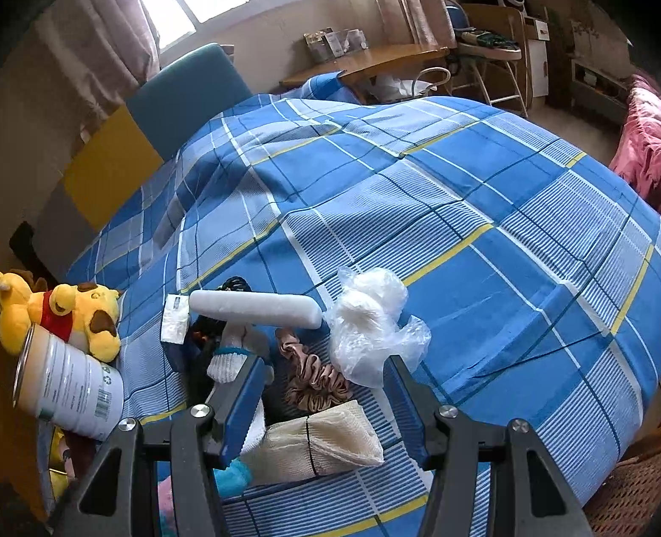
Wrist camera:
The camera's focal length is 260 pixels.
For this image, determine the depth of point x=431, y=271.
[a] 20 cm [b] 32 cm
[a]
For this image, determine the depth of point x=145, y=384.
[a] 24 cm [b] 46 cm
[a]
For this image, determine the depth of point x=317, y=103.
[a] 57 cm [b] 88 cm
[a]
